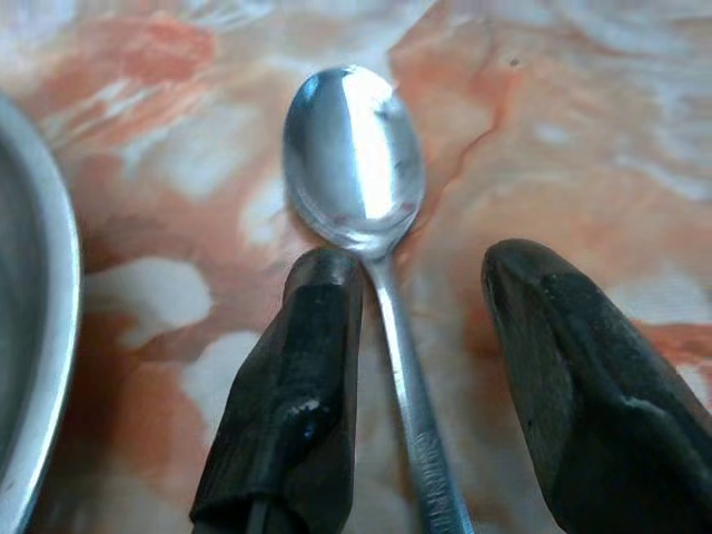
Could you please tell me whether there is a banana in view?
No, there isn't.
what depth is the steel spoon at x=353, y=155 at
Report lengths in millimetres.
~120 millimetres
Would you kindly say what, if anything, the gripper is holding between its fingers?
Nothing is gripped yet.
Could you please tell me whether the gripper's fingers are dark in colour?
Yes, they are.
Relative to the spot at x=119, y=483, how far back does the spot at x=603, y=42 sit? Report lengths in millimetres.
~89 millimetres
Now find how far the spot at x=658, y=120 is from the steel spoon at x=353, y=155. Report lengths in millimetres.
~111 millimetres
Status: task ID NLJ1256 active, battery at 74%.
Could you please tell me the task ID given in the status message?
NLJ1256
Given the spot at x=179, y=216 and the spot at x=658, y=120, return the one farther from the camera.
The spot at x=658, y=120
